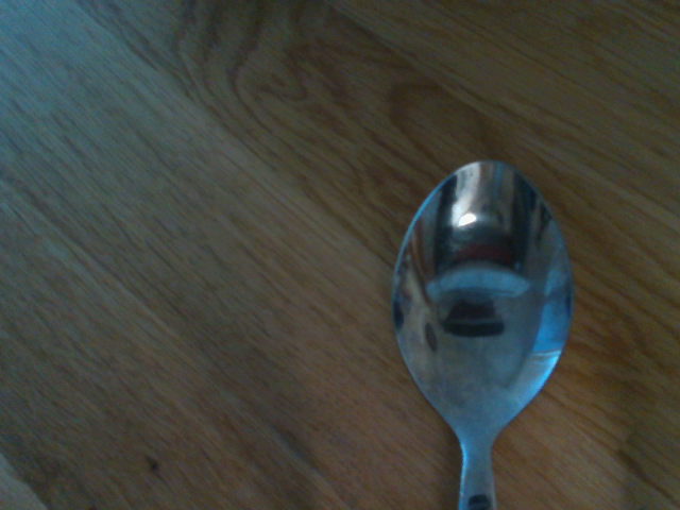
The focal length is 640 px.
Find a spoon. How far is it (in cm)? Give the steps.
Location: (482, 296)
Edges: (397, 335), (566, 335)
Size in pixels = 566 - 397 = 169 px
True size: about 4.0 cm
Distance = focal length * true size / size in pixels = 640 * 4.0 / 169 = 15.1 cm
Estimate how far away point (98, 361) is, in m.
0.171
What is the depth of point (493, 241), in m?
0.150
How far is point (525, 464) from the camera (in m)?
0.156
